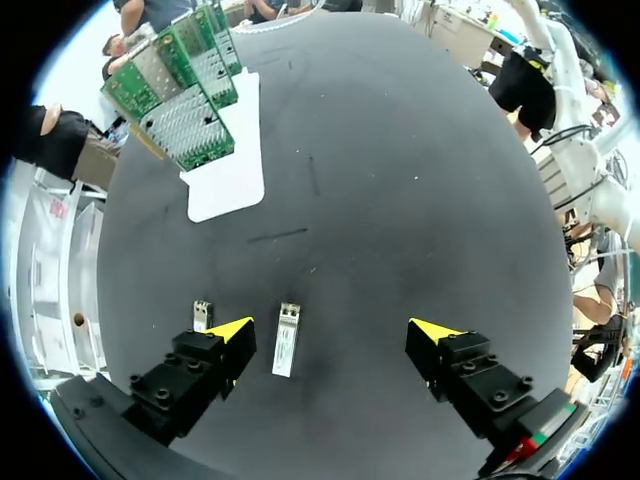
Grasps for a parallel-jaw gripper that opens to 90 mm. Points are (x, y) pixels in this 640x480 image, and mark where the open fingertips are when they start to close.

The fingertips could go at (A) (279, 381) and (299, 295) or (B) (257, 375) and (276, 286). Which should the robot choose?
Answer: A

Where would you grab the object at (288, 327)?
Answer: [[277, 382], [299, 292]]

